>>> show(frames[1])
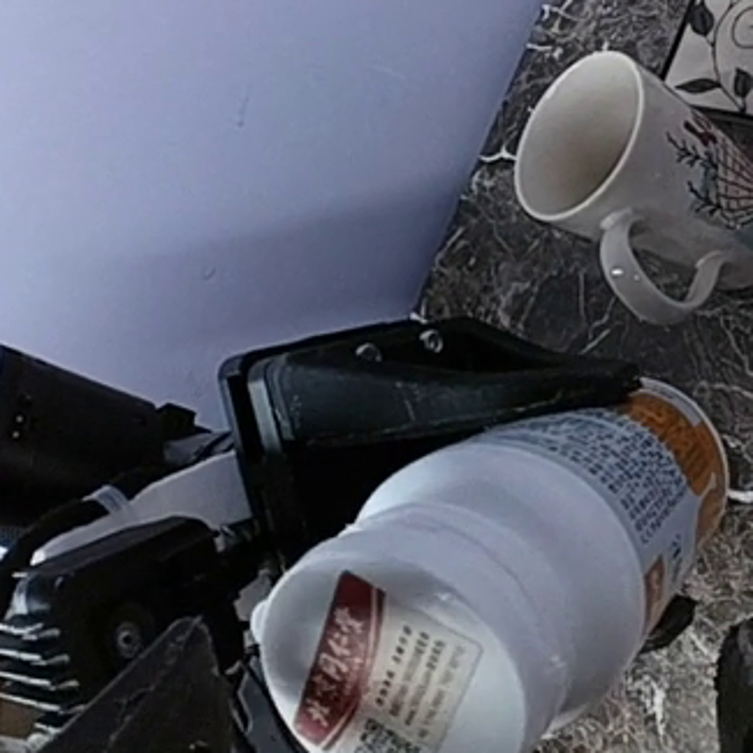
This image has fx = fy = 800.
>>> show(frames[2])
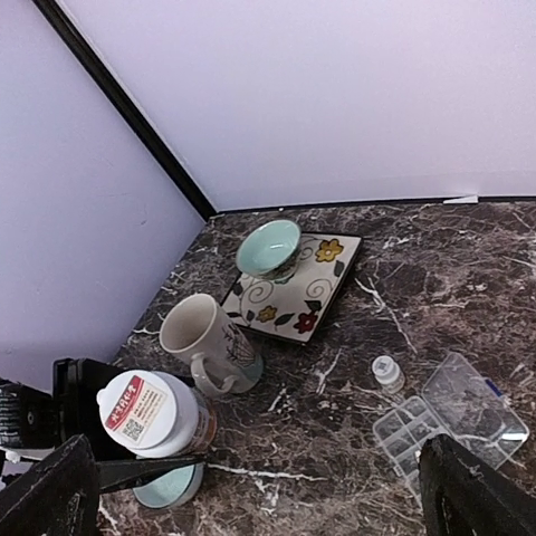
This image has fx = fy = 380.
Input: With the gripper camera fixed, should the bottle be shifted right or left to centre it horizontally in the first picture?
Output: left
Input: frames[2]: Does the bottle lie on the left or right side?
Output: right
